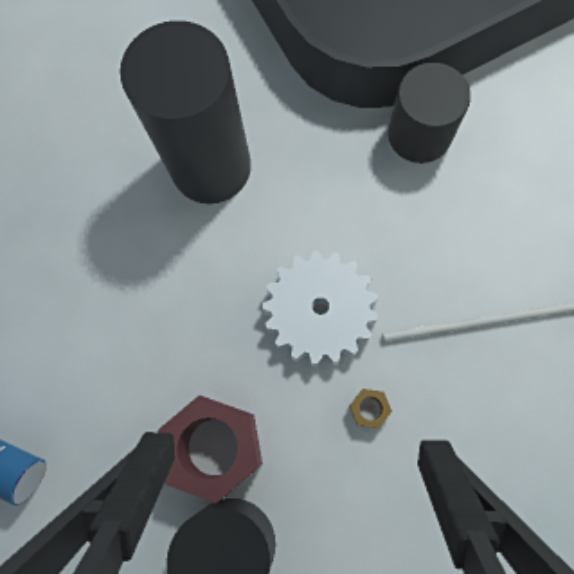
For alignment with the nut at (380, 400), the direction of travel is right.
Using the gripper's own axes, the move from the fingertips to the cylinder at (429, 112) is 6 cm right, 9 cm up and 13 cm forward.
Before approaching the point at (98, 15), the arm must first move 11 cm left and 14 cm up.
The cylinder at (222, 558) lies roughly 9 cm from the fingertips.
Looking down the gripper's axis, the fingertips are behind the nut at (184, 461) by 8 cm.
